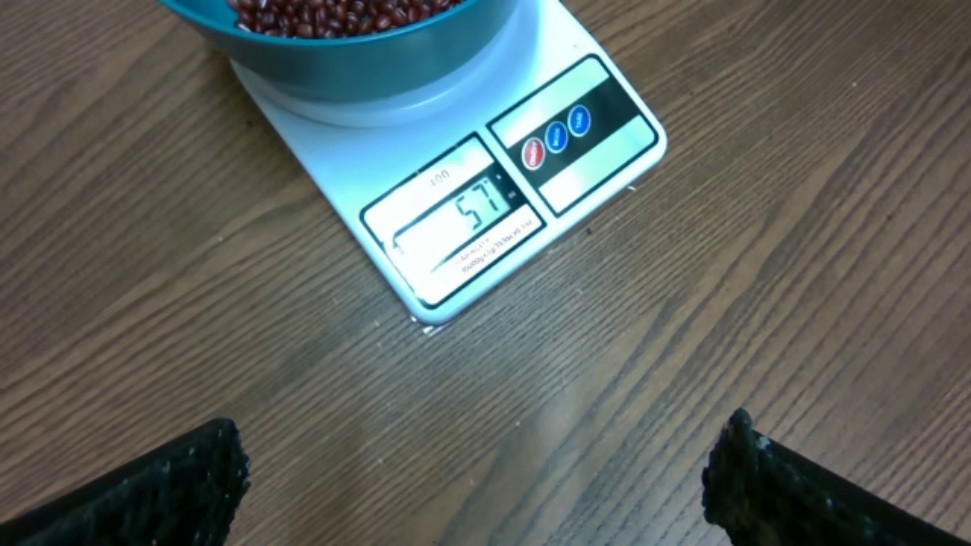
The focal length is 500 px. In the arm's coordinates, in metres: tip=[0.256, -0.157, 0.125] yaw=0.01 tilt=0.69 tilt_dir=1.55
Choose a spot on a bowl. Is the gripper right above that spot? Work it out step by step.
Bowl: at (369, 67)
Spot straight below the gripper: (477, 417)
Gap right in the image ≈ -0.039 m
Gap up in the image ≈ 0.117 m
Image right, in the arm's axes = (cos(yaw), sin(yaw)) = (cos(0.01), sin(0.01)) = (1.000, 0.010)
Image up, in the arm's axes = (-sin(yaw), cos(yaw)) = (-0.010, 1.000)
Move = gap right × image right + gap up × image up = -0.039 × (1.000, 0.010) + 0.117 × (-0.010, 1.000) = (-0.040, 0.117) m
Goal = tip + move = (0.256, -0.157) + (-0.040, 0.117) = (0.216, -0.040) m
Distance to move = √((-0.040)² + 0.117²) = 0.124 m
Lined up (within 0.02 m)? 0.124 ≥ 0.02, so no
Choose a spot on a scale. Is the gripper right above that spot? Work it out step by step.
Scale: at (460, 167)
Spot straight below the gripper: (477, 417)
Gap right in the image ≈ -0.009 m
Gap up in the image ≈ 0.112 m
Image right, in the arm's axes = (cos(yaw), sin(yaw)) = (cos(0.01), sin(0.01)) = (1.000, 0.010)
Image up, in the arm's axes = (-sin(yaw), cos(yaw)) = (-0.010, 1.000)
Move = gap right × image right + gap up × image up = -0.009 × (1.000, 0.010) + 0.112 × (-0.010, 1.000) = (-0.010, 0.112) m
Goal = tip + move = (0.256, -0.157) + (-0.010, 0.112) = (0.246, -0.045) m
Distance to move = √((-0.010)² + 0.112²) = 0.112 m
Lined up (within 0.02 m)? 0.112 ≥ 0.02, so no
